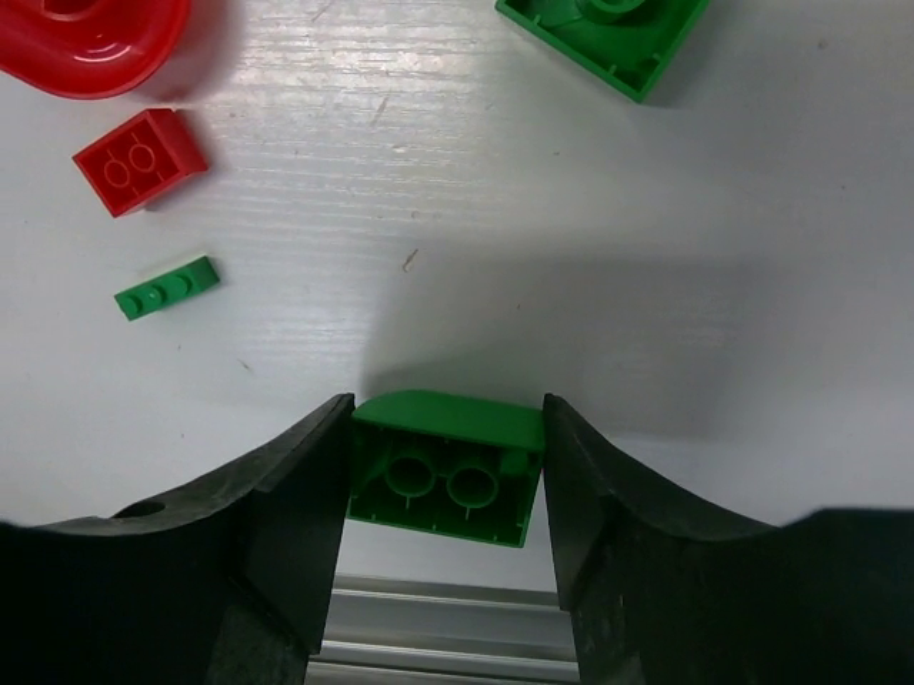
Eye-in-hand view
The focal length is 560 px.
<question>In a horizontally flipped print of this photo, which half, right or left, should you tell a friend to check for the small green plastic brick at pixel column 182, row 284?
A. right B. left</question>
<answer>A</answer>
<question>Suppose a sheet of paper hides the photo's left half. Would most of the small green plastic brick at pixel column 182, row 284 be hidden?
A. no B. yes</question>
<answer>B</answer>
